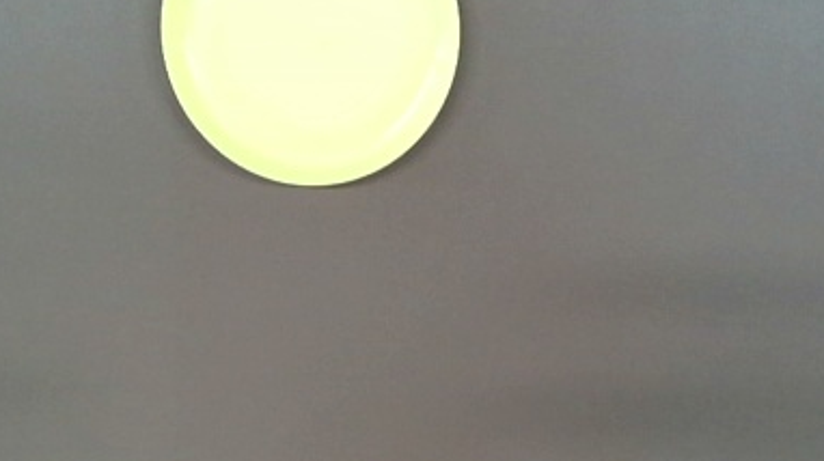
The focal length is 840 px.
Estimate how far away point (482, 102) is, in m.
0.55
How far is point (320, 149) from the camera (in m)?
0.55
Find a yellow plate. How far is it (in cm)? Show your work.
Pixel: (311, 24)
Edge pixels: (162, 29), (458, 29)
Apparent size = 458 - 162 = 296 px
Physical size ≈ 18.5 cm
Distance = focal length * physical size / apparent size = 840 * 18.5 / 296 = 52.5 cm
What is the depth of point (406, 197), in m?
0.56
